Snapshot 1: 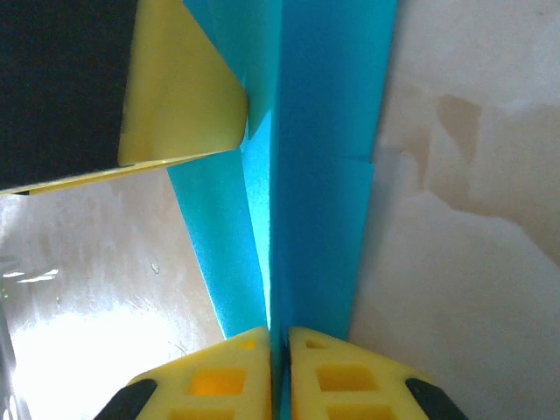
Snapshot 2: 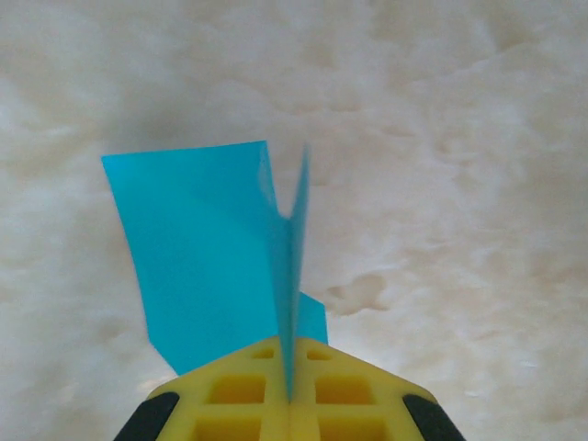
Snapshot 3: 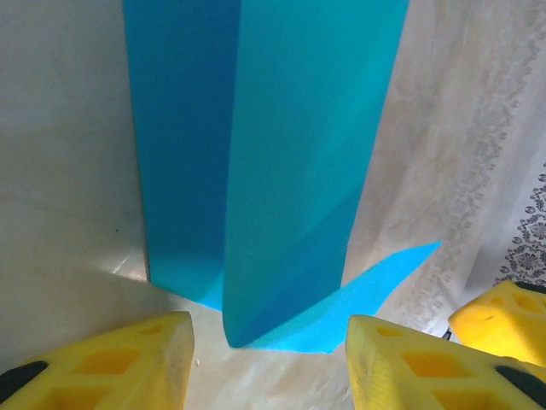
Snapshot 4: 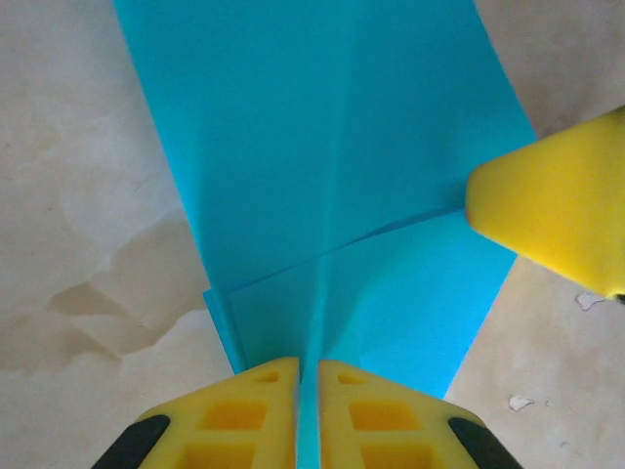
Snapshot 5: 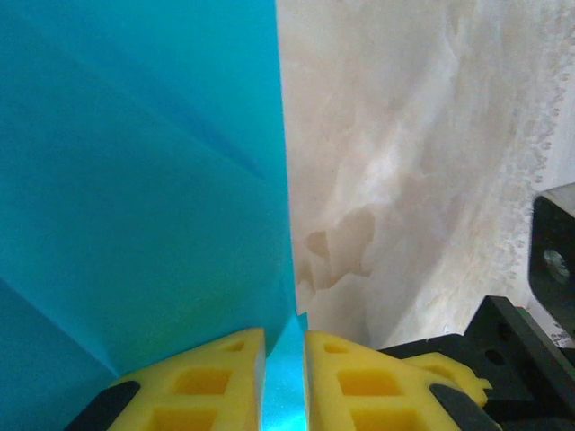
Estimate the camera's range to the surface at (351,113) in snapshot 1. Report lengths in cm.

8.5 cm.

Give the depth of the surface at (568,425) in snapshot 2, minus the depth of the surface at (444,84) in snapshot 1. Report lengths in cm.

22.7 cm.

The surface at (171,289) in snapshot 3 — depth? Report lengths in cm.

9.1 cm.

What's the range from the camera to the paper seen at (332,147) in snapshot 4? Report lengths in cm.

11.3 cm.

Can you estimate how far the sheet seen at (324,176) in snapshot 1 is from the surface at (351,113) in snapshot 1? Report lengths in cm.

1.7 cm.

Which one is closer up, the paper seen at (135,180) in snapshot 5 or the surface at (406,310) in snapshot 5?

The paper seen at (135,180) in snapshot 5.

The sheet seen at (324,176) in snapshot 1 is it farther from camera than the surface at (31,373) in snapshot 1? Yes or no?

No.

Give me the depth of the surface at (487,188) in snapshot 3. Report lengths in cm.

43.9 cm.

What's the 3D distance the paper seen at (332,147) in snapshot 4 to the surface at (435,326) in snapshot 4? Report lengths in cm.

6.4 cm.

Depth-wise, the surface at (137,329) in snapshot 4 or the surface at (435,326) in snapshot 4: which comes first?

The surface at (137,329) in snapshot 4.

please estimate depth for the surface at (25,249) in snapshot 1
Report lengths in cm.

24.5 cm.

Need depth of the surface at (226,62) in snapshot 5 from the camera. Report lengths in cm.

6.8 cm.

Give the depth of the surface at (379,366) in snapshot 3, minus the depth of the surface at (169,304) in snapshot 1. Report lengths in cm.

-6.7 cm.

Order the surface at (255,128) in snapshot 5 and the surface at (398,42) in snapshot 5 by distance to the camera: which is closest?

The surface at (255,128) in snapshot 5.

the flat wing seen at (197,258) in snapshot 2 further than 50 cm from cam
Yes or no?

No.

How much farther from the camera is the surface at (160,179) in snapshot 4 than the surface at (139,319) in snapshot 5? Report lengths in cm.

3.2 cm.

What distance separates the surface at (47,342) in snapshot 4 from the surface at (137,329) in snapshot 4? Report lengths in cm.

1.9 cm.

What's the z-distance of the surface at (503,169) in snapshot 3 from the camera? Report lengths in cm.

50.6 cm.

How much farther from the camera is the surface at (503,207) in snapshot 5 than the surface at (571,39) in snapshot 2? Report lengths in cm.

4.0 cm.

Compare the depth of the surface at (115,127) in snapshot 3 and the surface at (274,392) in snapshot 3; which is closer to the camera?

The surface at (115,127) in snapshot 3.

